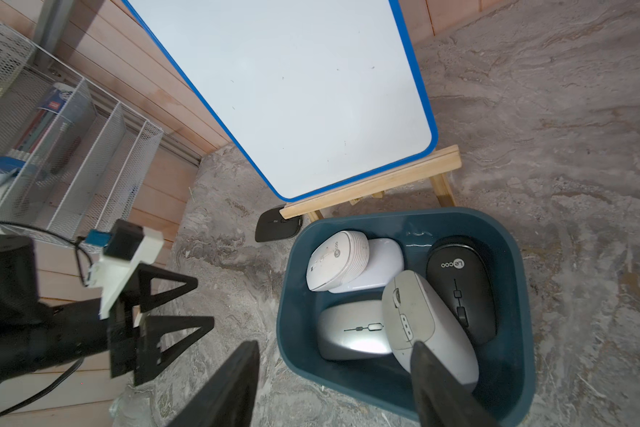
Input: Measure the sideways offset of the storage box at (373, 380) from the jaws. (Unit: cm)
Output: right: 4.0 cm
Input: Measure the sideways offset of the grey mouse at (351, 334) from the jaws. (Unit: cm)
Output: right: 1.9 cm
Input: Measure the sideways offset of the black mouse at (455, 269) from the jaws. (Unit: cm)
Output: right: 12.1 cm
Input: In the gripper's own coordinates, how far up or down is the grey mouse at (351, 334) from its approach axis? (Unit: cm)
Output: down: 15.4 cm
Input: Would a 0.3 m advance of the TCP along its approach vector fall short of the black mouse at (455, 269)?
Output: no
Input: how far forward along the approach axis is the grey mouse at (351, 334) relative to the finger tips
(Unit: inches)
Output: ~5.2 in
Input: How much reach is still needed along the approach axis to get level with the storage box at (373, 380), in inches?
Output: ~3.6 in
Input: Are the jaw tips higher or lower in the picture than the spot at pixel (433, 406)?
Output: higher
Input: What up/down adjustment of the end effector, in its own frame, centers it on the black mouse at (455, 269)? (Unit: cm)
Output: down: 6.8 cm
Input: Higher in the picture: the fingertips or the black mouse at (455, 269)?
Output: the black mouse at (455, 269)
